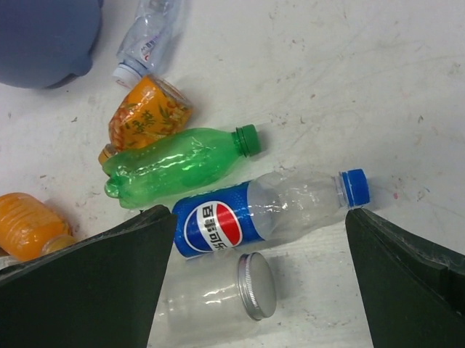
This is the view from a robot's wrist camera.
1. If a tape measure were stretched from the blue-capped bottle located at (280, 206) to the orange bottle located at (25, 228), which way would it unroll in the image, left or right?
left
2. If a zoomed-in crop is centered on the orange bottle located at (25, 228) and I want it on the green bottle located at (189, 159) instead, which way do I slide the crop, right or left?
right
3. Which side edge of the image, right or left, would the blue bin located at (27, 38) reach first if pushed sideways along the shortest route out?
left
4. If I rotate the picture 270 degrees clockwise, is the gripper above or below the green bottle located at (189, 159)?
above
